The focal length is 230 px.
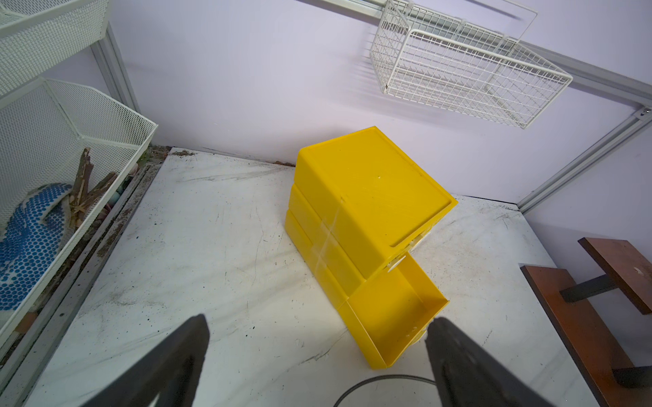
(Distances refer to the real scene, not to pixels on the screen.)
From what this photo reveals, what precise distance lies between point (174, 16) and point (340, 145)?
374mm

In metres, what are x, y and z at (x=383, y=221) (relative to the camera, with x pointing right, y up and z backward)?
(0.086, -0.027, -0.315)

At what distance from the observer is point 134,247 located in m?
0.432

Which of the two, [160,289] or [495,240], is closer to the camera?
[160,289]

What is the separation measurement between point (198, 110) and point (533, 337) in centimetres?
91.3

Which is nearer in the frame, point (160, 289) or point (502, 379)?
point (502, 379)

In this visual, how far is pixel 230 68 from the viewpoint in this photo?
0.479 meters

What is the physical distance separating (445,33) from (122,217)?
71.7 centimetres

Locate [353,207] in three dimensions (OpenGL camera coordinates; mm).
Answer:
(45, -9, -312)

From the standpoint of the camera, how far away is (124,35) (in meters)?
0.436

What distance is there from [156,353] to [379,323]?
0.451 metres

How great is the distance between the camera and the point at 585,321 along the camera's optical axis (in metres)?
0.553

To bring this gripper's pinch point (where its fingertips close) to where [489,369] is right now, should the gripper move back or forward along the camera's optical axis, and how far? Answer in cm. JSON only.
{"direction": "back", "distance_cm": 2.7}

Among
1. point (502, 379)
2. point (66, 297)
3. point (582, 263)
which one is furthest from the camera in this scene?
point (582, 263)

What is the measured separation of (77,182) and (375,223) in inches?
16.00

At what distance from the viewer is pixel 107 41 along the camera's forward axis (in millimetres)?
429

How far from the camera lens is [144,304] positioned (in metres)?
0.382

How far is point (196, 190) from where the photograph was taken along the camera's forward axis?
53.9 centimetres

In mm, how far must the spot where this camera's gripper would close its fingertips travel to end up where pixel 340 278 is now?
300

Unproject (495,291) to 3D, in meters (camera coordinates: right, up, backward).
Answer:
(0.432, -0.210, -0.564)

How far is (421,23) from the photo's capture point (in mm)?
408

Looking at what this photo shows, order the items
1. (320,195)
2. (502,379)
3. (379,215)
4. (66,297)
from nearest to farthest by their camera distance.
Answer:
1. (502,379)
2. (379,215)
3. (320,195)
4. (66,297)

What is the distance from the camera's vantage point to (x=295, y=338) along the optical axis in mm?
404

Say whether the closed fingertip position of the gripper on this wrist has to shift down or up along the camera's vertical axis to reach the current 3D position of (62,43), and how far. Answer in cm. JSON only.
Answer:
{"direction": "up", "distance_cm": 19.6}

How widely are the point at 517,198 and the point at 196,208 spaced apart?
985 millimetres

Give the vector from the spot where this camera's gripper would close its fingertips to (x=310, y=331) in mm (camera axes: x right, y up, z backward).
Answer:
(-18, -173, -320)

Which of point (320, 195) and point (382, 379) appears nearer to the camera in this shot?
point (320, 195)
